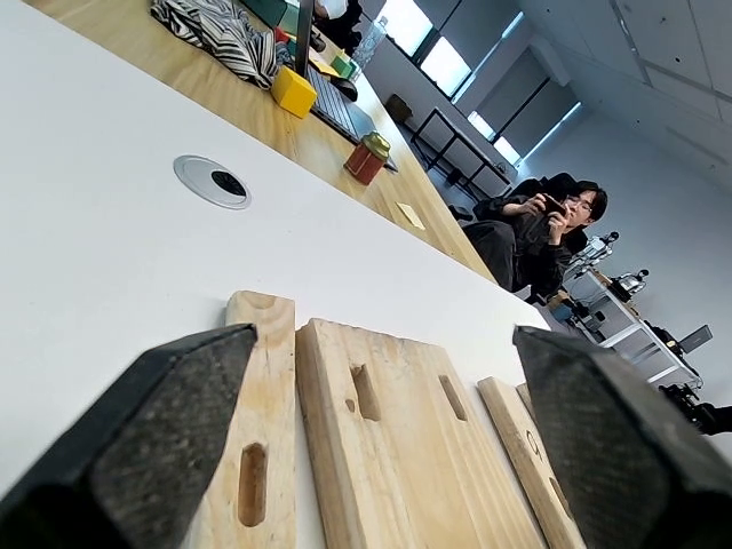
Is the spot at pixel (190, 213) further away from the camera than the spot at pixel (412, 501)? Yes.
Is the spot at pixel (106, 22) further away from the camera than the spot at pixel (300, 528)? Yes.
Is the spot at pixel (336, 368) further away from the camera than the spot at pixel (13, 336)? Yes.
